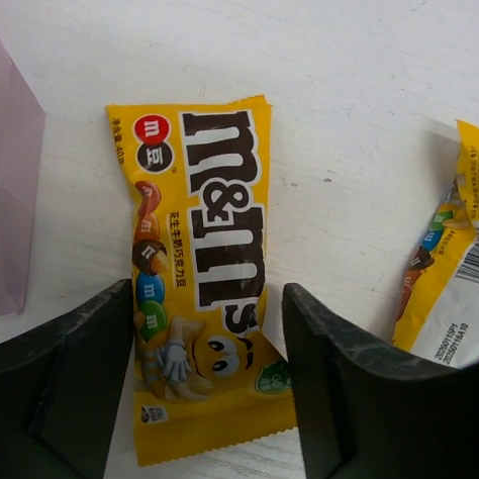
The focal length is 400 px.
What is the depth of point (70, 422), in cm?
7.7
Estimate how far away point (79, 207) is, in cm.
15.0
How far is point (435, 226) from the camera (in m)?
0.167
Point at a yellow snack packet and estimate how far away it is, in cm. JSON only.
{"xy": [213, 383], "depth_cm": 12.9}
